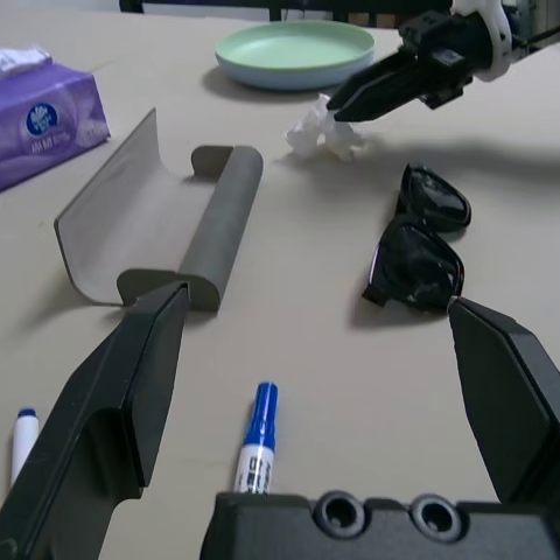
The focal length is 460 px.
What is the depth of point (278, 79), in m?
0.496
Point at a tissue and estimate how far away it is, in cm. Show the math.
Pixel: (319, 123)
Edges: (302, 116), (351, 159)
Apparent span = √((351 - 302)² + (159 - 116)²) = 65 px
Actual span ≈ 5.5 cm
Depth = focal length · actual span / apparent span = 460 · 5.5 / 65 = 38.9 cm
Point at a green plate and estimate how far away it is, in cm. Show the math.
Pixel: (282, 55)
Edges: (217, 55), (372, 55)
Apparent span = 372 - 217 = 155 px
Actual span ≈ 18.4 cm
Depth = focal length · actual span / apparent span = 460 · 18.4 / 155 = 54.6 cm
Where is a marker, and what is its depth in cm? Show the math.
Pixel: (253, 475)
Edges: (246, 436), (274, 440)
Apparent span = √((274 - 246)² + (440 - 436)²) = 28 px
Actual span ≈ 1.2 cm
Depth = focal length · actual span / apparent span = 460 · 1.2 / 28 = 19.7 cm
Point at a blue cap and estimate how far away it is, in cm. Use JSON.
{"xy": [261, 428], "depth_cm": 19.8}
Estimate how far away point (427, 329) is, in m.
0.252
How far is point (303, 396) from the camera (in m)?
0.223
